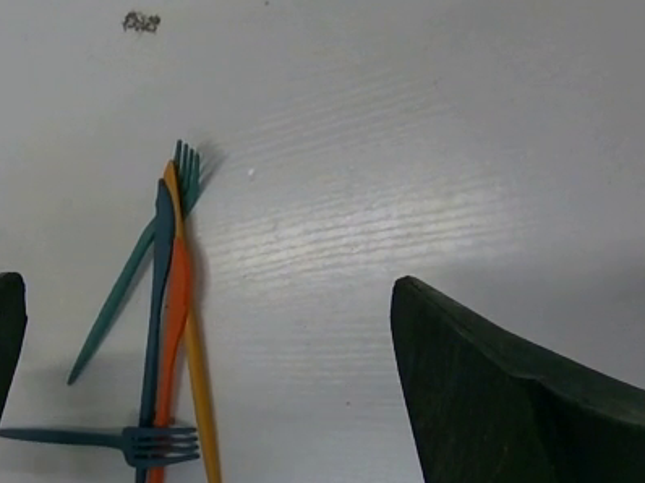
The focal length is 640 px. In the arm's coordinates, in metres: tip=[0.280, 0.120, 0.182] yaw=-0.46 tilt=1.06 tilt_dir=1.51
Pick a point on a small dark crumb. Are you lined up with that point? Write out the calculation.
Small dark crumb: pixel (145, 23)
Where the gripper would land if lowered straight down: (430, 271)
Error right in the picture ≈ -0.165 m
Error up in the picture ≈ 0.145 m
Picture right, in the arm's axes = (cos(yaw), sin(yaw)) = (cos(-0.46), sin(-0.46)) = (0.896, -0.444)
Picture up, in the arm's axes = (-sin(yaw), cos(yaw)) = (0.444, 0.896)
Move = error right × picture right + error up × picture up = -0.165 × (0.896, -0.444) + 0.145 × (0.444, 0.896) = (-0.083, 0.203) m
New position = tip + move = (0.280, 0.120) + (-0.083, 0.203) = (0.197, 0.323) m
Distance to move = √((-0.083)² + 0.203²) = 0.219 m
Lined up (within 0.02 m)? 0.219 ≥ 0.02, so no
